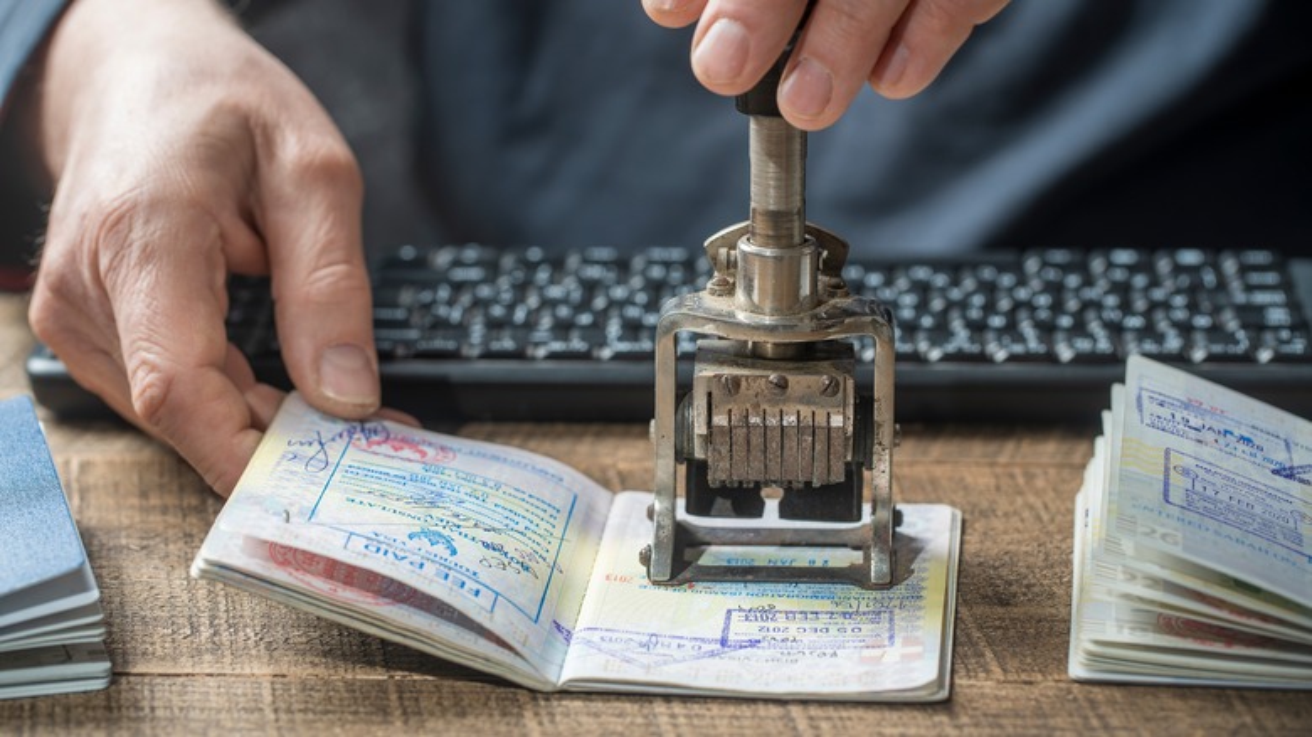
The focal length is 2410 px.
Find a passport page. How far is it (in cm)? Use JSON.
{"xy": [414, 539], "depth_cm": 55.4}
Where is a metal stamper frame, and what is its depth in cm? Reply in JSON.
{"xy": [814, 534], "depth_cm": 58.5}
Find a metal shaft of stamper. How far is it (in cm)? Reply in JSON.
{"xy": [776, 231], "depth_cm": 54.0}
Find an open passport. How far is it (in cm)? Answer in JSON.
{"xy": [562, 576], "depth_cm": 57.0}
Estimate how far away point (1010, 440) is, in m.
0.647
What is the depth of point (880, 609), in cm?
55.8
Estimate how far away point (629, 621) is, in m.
0.554
